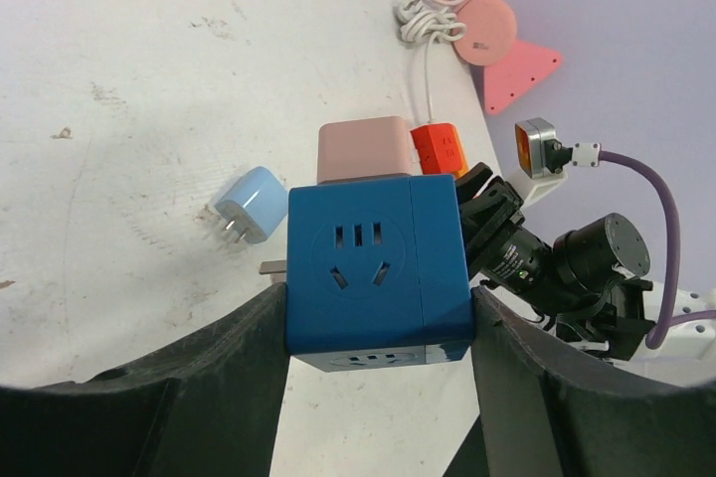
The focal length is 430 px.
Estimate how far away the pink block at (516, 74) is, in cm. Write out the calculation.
Real span ≈ 6.7 cm
Opposite edges: (503, 59), (528, 89)
Span in the image = √((528 - 503)² + (89 - 59)²) = 39 px
Depth = focal length × real span / span in the image = 430 × 6.7 / 39 = 73.9 cm
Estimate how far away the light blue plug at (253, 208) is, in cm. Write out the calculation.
Real span ≈ 5.1 cm
Opposite edges: (232, 230), (280, 182)
Span in the image = √((280 - 232)² + (230 - 182)²) = 68 px
Depth = focal length × real span / span in the image = 430 × 5.1 / 68 = 32.2 cm
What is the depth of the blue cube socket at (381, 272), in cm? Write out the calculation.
Real span ≈ 5.7 cm
Opposite edges: (286, 281), (465, 265)
Span in the image = √((465 - 286)² + (281 - 265)²) = 180 px
Depth = focal length × real span / span in the image = 430 × 5.7 / 180 = 13.6 cm
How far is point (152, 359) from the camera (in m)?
0.085
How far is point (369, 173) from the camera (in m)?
0.175
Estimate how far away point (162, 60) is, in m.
0.307
